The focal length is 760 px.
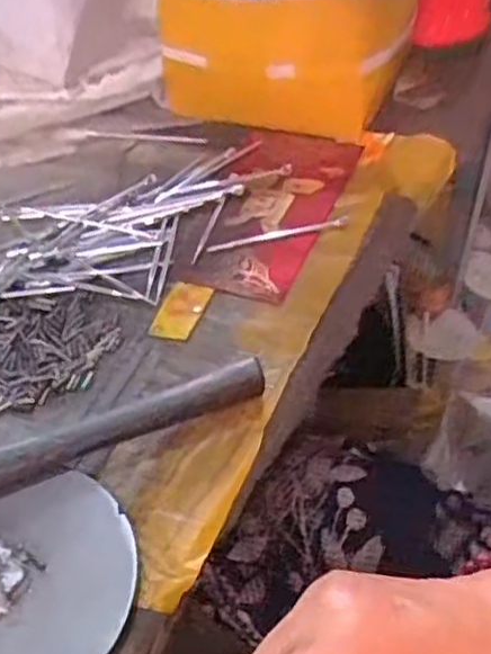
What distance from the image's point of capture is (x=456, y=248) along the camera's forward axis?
3.413 feet

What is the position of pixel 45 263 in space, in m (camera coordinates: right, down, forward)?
(-0.123, -0.037, 0.473)

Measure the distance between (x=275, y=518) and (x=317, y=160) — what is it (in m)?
0.250

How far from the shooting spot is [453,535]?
0.449m

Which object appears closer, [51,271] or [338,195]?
[51,271]

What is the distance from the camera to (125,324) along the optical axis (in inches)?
17.16

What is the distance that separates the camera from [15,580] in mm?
314

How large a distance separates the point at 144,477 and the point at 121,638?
0.083 meters

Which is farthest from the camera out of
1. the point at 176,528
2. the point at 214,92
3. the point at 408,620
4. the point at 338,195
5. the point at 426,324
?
the point at 426,324

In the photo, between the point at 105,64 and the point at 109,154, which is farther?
the point at 105,64

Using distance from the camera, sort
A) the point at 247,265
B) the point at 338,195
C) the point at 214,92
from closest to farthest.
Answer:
the point at 247,265
the point at 338,195
the point at 214,92

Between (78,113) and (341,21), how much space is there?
204 mm

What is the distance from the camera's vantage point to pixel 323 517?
450 millimetres

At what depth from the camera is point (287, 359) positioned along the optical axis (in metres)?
0.409

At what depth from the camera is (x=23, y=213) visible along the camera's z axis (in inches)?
20.48

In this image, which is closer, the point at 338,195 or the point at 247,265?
the point at 247,265

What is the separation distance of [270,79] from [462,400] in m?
0.628

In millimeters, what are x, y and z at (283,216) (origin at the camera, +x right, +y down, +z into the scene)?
(24, -70, 506)

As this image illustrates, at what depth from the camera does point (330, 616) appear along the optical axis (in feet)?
0.783

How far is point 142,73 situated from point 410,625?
47.0 centimetres

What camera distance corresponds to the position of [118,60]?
26.51 inches

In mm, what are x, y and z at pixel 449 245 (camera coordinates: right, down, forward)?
(269, -103, 1026)

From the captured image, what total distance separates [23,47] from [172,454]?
426 millimetres
